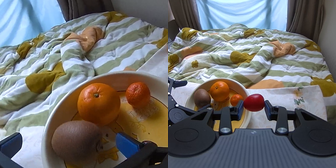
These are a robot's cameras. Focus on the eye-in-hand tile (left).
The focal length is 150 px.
The physical width of the fuzzy brown kiwi near column 76, row 143 comes out to 6 cm.
The distance between the lens and the fuzzy brown kiwi near column 76, row 143 is 15 cm.
